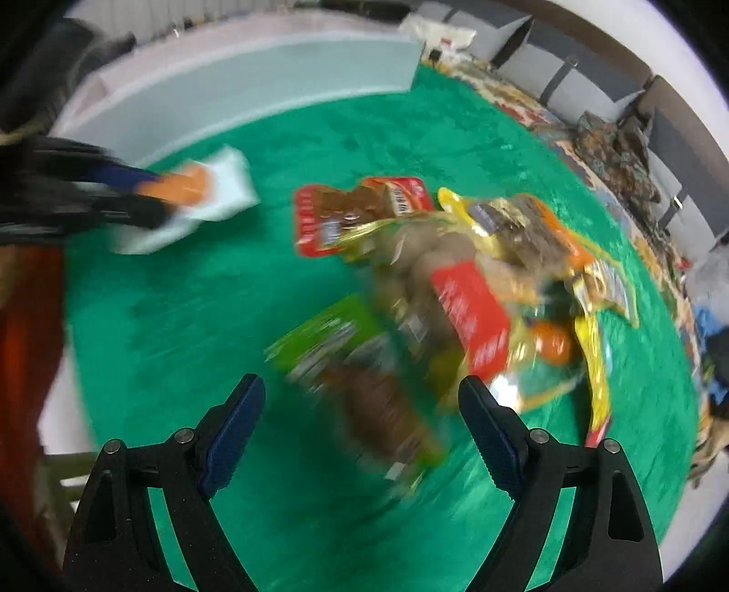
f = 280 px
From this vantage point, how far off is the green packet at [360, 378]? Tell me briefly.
Depth: 6.7 in.
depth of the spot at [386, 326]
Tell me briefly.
Looks like 7.4 in.
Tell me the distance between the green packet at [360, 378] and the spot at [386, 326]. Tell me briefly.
Roughly 1.5 in in a straight line.
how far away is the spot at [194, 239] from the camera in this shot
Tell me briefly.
The spot at [194, 239] sits about 7.6 in away.
